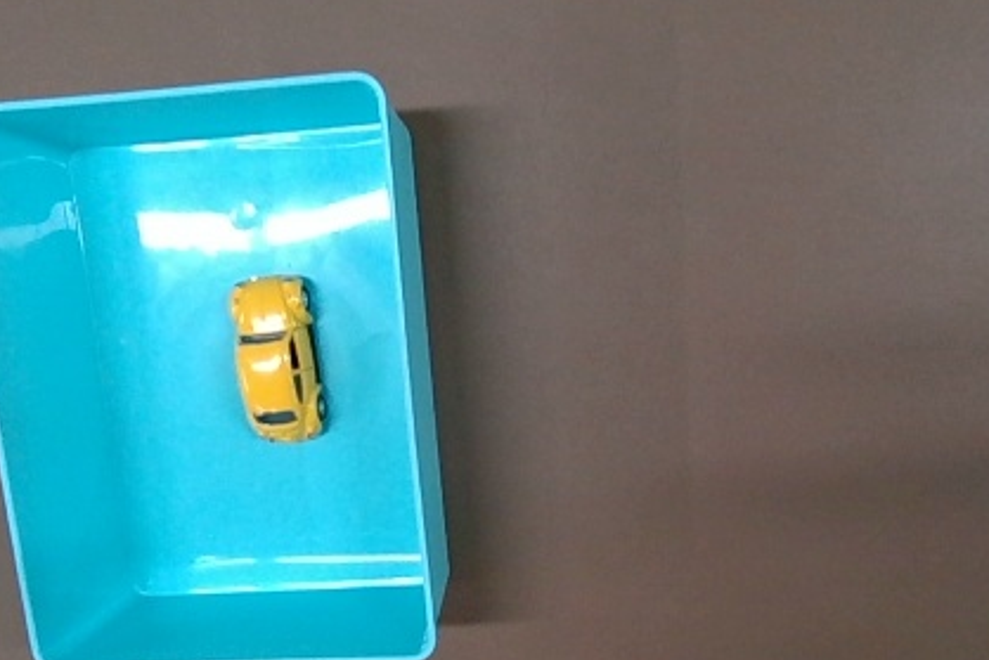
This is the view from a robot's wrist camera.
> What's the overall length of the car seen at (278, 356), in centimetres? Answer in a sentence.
That's around 10.3 cm.
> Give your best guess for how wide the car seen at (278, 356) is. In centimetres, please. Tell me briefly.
4.7 cm wide.
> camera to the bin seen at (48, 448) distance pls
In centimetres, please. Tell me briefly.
Around 54.9 cm.
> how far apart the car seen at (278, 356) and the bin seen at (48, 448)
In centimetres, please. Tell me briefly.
About 14.8 cm.
